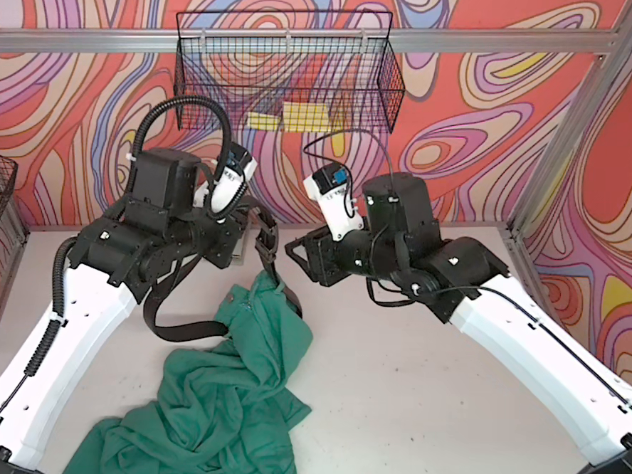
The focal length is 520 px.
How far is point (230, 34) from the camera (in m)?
0.906
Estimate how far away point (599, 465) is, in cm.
45.2
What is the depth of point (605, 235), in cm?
97.4
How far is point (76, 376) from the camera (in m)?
0.475
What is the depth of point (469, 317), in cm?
51.4
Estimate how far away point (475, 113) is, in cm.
106.1
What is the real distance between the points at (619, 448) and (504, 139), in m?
0.834
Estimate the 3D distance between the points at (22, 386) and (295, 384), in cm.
59.2
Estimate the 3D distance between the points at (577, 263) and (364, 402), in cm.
54.1
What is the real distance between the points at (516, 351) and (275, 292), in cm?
43.4
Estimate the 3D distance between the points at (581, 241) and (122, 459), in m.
0.968
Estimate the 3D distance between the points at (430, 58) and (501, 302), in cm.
65.0
